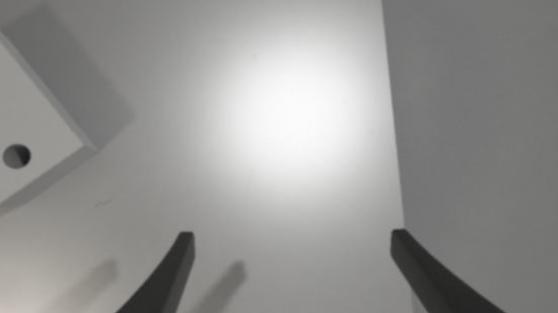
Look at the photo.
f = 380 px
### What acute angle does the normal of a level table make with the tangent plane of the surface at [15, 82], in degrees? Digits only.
90

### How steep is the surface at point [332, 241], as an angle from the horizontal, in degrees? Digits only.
0

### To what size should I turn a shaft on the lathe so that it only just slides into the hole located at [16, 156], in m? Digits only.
0.011

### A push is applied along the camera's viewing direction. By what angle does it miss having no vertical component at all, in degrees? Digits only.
74

